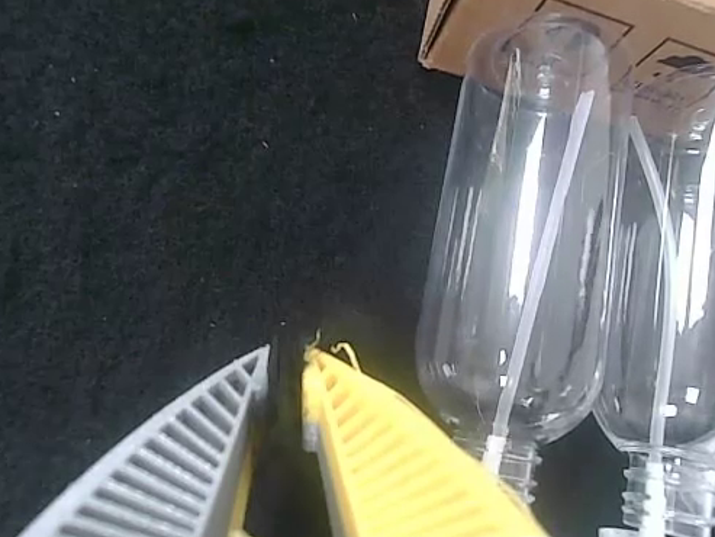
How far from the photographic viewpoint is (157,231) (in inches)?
6.39

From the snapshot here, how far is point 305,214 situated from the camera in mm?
172

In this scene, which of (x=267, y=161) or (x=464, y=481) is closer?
(x=464, y=481)

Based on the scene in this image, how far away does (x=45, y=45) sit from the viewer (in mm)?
170

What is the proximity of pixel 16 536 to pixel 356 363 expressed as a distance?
0.082 meters

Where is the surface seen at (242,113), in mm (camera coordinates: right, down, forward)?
(-31, -41, 176)

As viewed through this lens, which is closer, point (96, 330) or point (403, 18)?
point (96, 330)

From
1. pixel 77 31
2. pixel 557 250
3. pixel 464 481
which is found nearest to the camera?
pixel 464 481

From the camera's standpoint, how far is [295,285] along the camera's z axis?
0.543 ft

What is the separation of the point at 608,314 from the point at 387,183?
2.57 inches

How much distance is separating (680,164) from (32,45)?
0.167 m

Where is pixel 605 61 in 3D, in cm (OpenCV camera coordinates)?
(6.1, -5.1, 16.3)

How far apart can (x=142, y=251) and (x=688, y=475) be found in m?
0.136

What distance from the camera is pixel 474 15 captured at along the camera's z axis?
166 millimetres

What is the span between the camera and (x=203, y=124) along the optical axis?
0.173 meters

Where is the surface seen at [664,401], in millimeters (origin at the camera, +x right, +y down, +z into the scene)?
(68, 29, 148)

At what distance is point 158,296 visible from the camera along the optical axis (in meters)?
0.158

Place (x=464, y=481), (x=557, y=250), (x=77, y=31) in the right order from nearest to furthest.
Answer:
(x=464, y=481) < (x=557, y=250) < (x=77, y=31)

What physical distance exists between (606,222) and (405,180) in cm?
5.3

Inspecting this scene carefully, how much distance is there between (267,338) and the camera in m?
0.160

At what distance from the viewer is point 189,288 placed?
160mm

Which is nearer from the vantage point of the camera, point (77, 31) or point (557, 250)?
point (557, 250)
